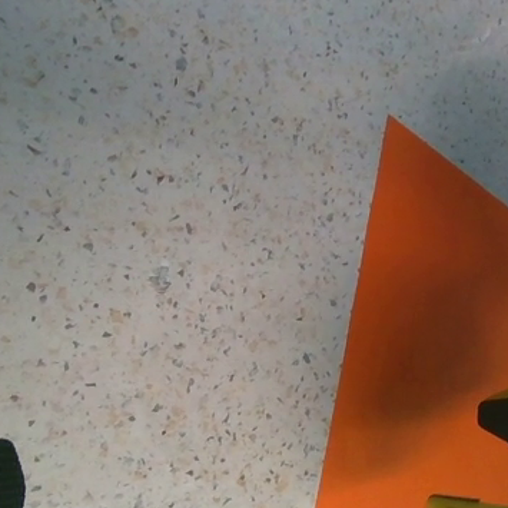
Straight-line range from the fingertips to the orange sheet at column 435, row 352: 20.7 centimeters.
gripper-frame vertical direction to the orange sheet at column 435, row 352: Down.
